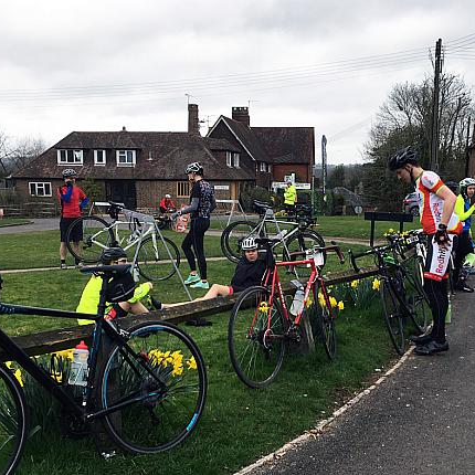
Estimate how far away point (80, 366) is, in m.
3.301
